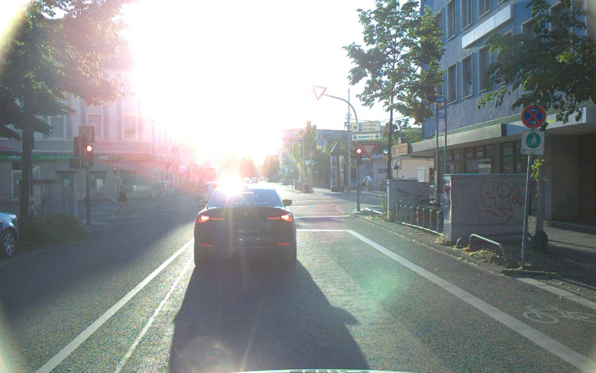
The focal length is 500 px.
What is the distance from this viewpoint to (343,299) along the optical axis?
6.66 meters

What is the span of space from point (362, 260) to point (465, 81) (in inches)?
644

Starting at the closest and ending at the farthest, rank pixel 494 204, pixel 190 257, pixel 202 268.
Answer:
pixel 202 268 < pixel 190 257 < pixel 494 204

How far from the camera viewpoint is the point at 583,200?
16.5 m

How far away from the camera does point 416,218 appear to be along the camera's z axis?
727 inches

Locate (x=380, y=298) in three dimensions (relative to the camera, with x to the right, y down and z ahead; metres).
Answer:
(1.02, 1.44, 6.61)

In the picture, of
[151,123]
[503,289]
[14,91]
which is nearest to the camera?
[503,289]

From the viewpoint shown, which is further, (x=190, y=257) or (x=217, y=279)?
(x=190, y=257)

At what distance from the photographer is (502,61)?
1021 cm

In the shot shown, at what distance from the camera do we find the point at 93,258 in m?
10.7

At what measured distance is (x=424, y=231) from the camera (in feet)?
48.4

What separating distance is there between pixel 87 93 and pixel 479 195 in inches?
416

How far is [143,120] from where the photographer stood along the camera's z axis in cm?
4540

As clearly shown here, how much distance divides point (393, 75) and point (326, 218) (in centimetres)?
602

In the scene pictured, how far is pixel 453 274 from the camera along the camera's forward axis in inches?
331

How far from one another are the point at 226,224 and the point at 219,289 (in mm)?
1447

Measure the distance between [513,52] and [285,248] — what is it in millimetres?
5639

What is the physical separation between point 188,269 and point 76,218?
7.79 m

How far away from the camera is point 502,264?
9.39 meters

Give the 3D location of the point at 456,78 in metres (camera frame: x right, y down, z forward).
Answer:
(7.52, -4.87, 24.50)

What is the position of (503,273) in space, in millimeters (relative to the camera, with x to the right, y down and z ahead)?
(3495, 1500, 8757)

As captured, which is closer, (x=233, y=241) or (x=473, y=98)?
(x=233, y=241)

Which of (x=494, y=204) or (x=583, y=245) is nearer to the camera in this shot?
(x=583, y=245)
